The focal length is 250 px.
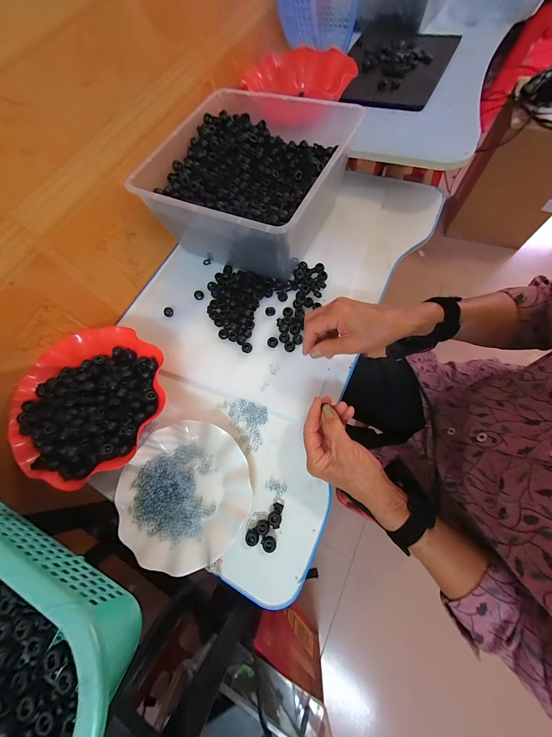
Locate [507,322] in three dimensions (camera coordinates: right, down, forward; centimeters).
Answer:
(29.0, -5.8, 31.6)

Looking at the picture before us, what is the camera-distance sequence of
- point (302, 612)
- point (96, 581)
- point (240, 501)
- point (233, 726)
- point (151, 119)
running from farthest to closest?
point (302, 612), point (233, 726), point (151, 119), point (240, 501), point (96, 581)

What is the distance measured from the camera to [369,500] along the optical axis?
0.29 m

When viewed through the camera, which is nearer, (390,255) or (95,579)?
(95,579)

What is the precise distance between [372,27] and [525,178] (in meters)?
0.74

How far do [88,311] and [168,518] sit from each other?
0.36m

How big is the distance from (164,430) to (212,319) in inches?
7.99

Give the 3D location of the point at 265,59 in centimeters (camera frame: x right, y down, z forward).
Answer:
(-2.4, -70.3, 57.4)

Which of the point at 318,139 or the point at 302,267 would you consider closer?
the point at 302,267

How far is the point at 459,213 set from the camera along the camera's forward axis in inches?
42.66

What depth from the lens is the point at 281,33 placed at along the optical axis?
0.58 meters

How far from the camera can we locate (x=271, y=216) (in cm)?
39.6

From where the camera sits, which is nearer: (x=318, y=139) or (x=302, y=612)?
(x=318, y=139)

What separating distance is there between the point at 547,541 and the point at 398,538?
125 millimetres

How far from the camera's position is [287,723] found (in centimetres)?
47.5

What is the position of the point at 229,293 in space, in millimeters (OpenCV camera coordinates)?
(-86, -137, 462)

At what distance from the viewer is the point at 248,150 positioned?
492 millimetres

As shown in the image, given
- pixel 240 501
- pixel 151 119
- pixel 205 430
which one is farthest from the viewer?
pixel 151 119

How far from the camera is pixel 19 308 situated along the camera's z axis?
351 millimetres

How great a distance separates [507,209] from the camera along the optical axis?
1039 mm

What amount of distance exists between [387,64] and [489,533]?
97.4 cm

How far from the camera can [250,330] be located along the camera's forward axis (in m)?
0.43

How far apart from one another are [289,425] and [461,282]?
56.88 inches
